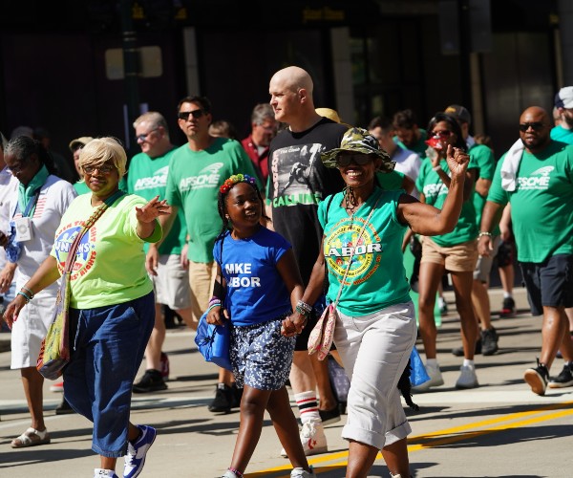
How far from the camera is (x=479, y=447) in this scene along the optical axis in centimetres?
1617

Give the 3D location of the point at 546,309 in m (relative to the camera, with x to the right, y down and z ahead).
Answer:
(1.84, 0.50, 20.06)

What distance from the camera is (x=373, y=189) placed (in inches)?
548

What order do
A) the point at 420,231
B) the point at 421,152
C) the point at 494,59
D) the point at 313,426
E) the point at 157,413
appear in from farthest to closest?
the point at 494,59
the point at 421,152
the point at 157,413
the point at 313,426
the point at 420,231

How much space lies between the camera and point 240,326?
583 inches

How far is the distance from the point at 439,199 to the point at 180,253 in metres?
2.58

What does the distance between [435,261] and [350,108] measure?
94.1ft

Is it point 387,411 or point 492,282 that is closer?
point 387,411

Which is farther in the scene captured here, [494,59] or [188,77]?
[494,59]

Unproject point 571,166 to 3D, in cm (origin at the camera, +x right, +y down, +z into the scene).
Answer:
(198, -50, 1972)

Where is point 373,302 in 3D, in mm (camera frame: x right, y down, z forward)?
(416, 302, 13523)

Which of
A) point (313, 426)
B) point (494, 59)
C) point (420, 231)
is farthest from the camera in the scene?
point (494, 59)

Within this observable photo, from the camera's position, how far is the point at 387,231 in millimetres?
13562

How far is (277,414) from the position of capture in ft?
47.7

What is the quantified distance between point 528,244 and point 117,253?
20.2 ft

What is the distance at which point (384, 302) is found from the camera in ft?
44.3

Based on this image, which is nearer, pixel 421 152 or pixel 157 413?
pixel 157 413

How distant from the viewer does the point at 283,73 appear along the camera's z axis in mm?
16672

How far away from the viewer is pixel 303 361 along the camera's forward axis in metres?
16.8

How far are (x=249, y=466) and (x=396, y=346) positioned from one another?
2.80m

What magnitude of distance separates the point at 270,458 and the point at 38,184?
3.31m

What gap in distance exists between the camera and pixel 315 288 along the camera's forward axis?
14047mm

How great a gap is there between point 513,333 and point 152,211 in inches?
554
